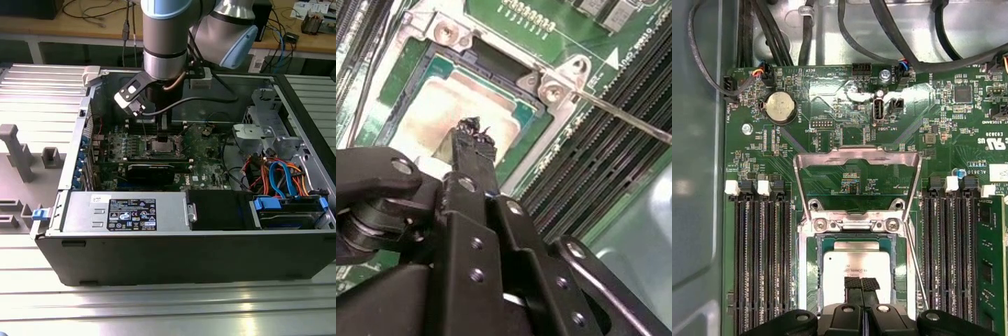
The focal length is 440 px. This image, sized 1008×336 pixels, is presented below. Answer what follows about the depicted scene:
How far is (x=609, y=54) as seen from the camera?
17.1cm

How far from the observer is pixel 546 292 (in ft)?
0.302

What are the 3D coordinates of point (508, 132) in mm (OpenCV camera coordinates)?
(2, -14, 172)

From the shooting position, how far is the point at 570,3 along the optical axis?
0.158 metres

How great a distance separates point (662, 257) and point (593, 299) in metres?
0.084

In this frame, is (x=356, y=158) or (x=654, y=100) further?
(x=654, y=100)

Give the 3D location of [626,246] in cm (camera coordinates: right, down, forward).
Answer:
(5.4, 3.5, 20.4)

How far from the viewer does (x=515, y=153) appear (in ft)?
0.609

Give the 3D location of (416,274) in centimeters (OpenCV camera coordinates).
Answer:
(-1.7, 2.1, 8.2)

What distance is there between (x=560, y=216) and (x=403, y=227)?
0.110m

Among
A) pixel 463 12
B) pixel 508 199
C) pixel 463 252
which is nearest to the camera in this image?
pixel 463 252

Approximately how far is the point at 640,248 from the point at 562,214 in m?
0.035

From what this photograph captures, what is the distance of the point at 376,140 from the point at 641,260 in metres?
0.123

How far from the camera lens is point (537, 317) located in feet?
0.296

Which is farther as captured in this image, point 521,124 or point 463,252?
point 521,124

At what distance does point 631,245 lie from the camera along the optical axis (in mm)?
203

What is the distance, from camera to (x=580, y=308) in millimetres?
93

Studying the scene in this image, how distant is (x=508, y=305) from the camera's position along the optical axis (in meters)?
0.093

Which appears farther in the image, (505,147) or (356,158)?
(505,147)

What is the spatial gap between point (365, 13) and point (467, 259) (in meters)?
0.103

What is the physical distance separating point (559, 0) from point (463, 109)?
50 mm

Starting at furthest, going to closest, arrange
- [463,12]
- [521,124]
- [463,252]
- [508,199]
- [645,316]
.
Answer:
[521,124] → [463,12] → [508,199] → [645,316] → [463,252]

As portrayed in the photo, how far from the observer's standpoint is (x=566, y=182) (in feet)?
0.645
